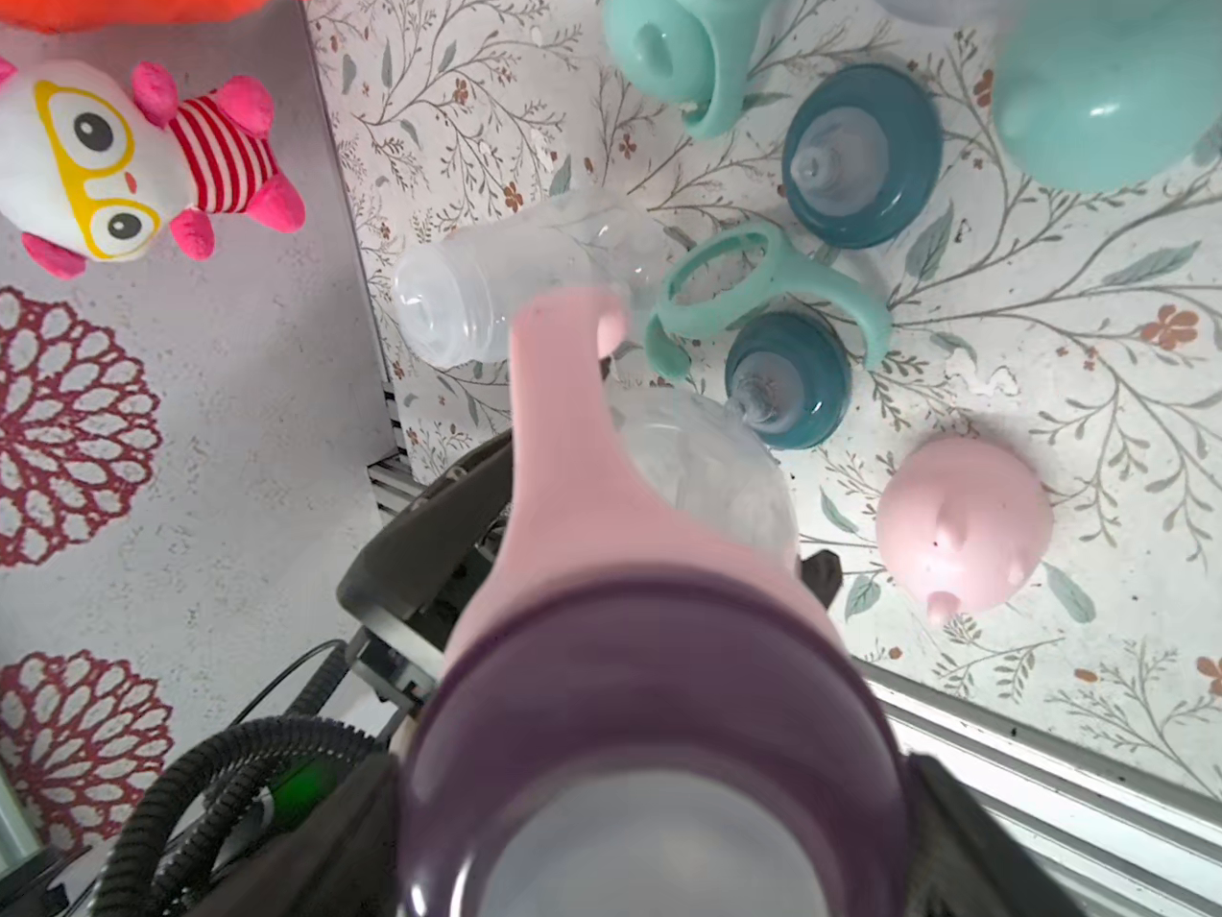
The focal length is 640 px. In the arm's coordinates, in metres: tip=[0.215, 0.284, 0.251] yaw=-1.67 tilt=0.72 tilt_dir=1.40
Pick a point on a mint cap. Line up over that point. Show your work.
Mint cap: at (1120, 54)
Going straight down, the gripper lands at: (1050, 374)
Error right in the picture ≈ 0.006 m
Error up in the picture ≈ 0.103 m
Picture right, in the arm's axes = (cos(yaw), sin(yaw)) = (cos(-1.67), sin(-1.67)) = (-0.099, -0.995)
Picture up, in the arm's axes = (-sin(yaw), cos(yaw)) = (0.995, -0.099)
Move = error right × picture right + error up × picture up = 0.006 × (-0.099, -0.995) + 0.103 × (0.995, -0.099) = (0.102, -0.016) m
Target = tip + move = (0.215, 0.284) + (0.102, -0.016) = (0.317, 0.268) m
Distance to move = √(0.102² + (-0.016)²) = 0.103 m
Already lined up (within 0.02 m)? 0.103 ≥ 0.02, so no
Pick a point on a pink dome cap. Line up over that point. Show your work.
Pink dome cap: at (963, 524)
Going straight down, the gripper lands at: (1050, 374)
Error right in the picture ≈ -0.009 m
Error up in the picture ≈ -0.048 m
Picture right, in the arm's axes = (cos(yaw), sin(yaw)) = (cos(-1.67), sin(-1.67)) = (-0.099, -0.995)
Picture up, in the arm's axes = (-sin(yaw), cos(yaw)) = (0.995, -0.099)
Move = error right × picture right + error up × picture up = -0.009 × (-0.099, -0.995) + (-0.048) × (0.995, -0.099) = (-0.047, 0.014) m
Target = tip + move = (0.215, 0.284) + (-0.047, 0.014) = (0.168, 0.298) m
Distance to move = √((-0.047)² + 0.014²) = 0.049 m
Already lined up (within 0.02 m)? 0.049 ≥ 0.02, so no
